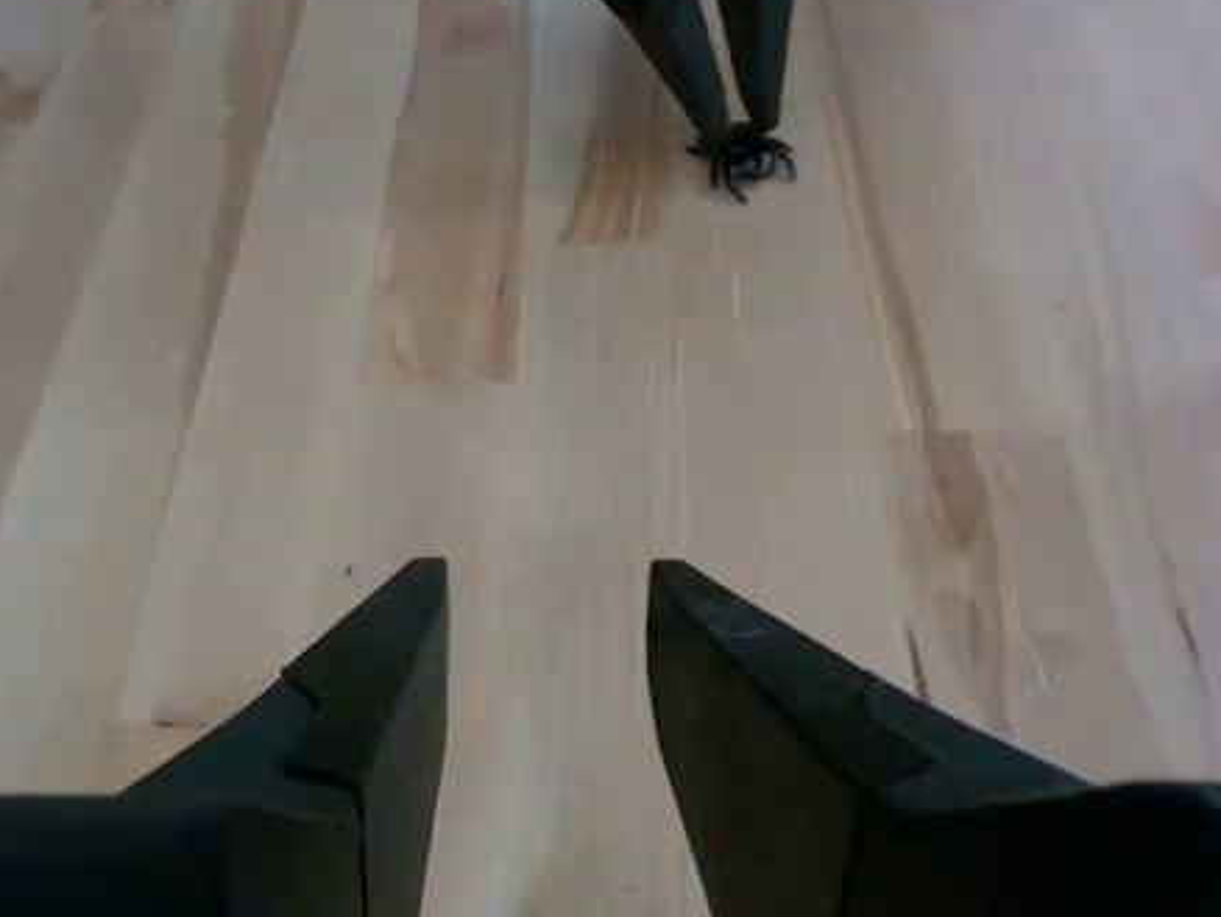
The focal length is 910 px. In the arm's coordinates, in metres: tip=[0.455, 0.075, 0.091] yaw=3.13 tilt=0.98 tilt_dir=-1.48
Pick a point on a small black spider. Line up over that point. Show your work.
Small black spider: pixel (748, 154)
Where the gripper would land: (593, 809)
Error right in the image ≈ 0.059 m
Error up in the image ≈ 0.184 m
Image right, in the arm's axes = (cos(yaw), sin(yaw)) = (cos(3.13), sin(3.13)) = (-1.000, 0.012)
Image up, in the arm's axes = (-sin(yaw), cos(yaw)) = (-0.012, -1.000)
Move = error right · image right + error up · image up = 0.059 · (-1.000, 0.012) + 0.184 · (-0.012, -1.000) = (-0.061, -0.183) m
Target = tip + move = (0.455, 0.075) + (-0.061, -0.183) = (0.394, -0.108) m
Length of the move = √((-0.061)² + (-0.183)²) = 0.193 m
Lined up before the move (within 0.02 m)? 0.193 ≥ 0.02, so no
